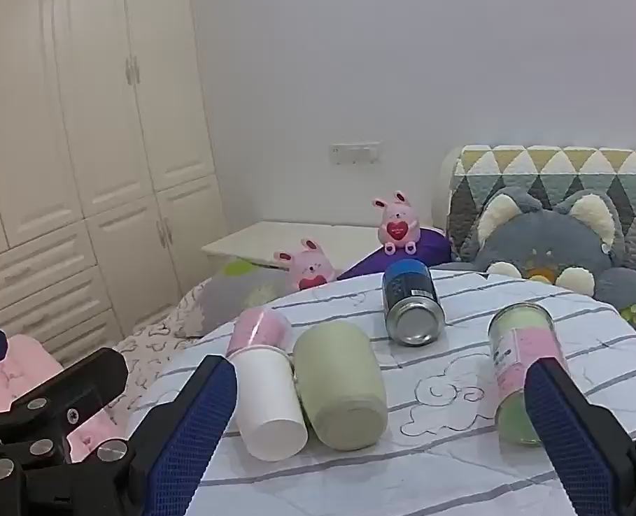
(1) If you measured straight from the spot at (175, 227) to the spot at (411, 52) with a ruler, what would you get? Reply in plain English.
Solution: ~1.43 m
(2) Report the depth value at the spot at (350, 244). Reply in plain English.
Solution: Approximately 1.60 m.
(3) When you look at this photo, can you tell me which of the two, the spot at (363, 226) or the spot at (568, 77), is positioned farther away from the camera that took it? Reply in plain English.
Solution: The spot at (363, 226), I'd say.
